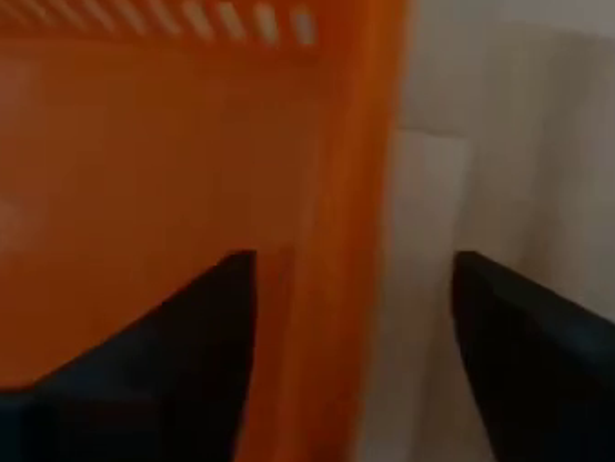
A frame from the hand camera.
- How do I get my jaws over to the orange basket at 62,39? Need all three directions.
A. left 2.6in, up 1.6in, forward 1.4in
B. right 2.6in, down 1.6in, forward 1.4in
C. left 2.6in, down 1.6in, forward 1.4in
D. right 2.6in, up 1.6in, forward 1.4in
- A. left 2.6in, up 1.6in, forward 1.4in
